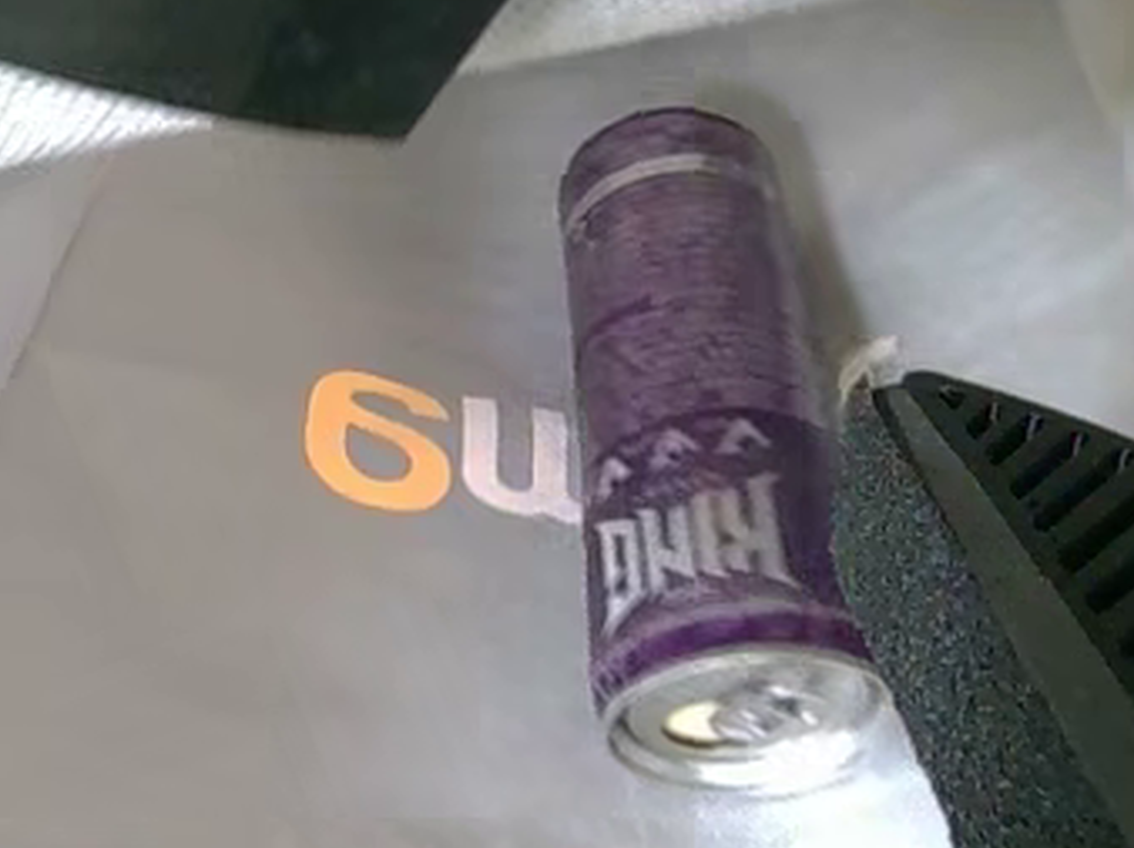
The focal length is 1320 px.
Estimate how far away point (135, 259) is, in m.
0.356
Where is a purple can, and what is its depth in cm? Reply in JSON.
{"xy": [729, 655], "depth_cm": 22.4}
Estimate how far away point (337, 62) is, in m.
0.081
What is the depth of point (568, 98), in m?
0.402
